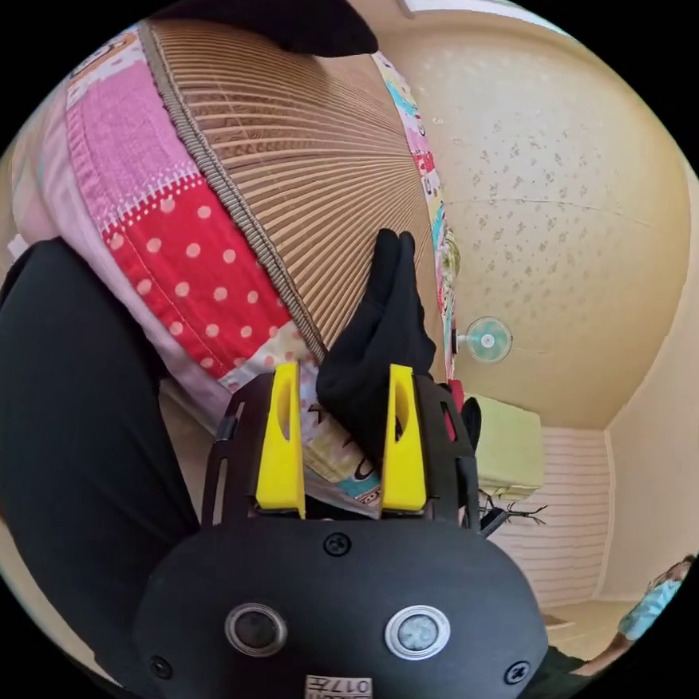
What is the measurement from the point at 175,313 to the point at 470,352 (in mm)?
1950

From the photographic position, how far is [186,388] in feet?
0.412

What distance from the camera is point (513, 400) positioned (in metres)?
2.260

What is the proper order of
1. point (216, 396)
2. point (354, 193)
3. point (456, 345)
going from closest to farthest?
point (216, 396) → point (354, 193) → point (456, 345)

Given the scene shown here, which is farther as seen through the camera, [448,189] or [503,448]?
[503,448]

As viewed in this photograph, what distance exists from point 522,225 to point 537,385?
67.66 inches

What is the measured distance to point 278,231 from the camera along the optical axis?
13.4cm

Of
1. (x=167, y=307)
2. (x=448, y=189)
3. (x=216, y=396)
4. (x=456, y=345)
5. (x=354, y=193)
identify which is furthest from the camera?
(x=456, y=345)

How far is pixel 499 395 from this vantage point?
2.306 m

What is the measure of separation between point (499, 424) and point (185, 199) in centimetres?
298.0

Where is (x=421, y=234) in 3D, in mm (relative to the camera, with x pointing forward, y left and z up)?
(635, -224, 361)

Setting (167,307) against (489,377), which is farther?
(489,377)

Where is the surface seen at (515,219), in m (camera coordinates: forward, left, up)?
(1.137, -1.114, 0.897)

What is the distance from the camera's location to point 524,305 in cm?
150.4

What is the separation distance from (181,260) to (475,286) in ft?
6.299

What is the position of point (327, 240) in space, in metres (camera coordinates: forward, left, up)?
(0.187, 0.019, 0.097)

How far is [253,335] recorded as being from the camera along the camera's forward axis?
5.18 inches

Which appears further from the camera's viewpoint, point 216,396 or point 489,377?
point 489,377

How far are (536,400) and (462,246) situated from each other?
204.2 centimetres

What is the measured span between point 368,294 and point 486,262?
5.462 feet

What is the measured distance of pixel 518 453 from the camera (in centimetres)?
193.3

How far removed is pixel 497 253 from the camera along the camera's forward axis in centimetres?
135.6

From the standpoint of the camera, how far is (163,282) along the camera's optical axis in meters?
0.088
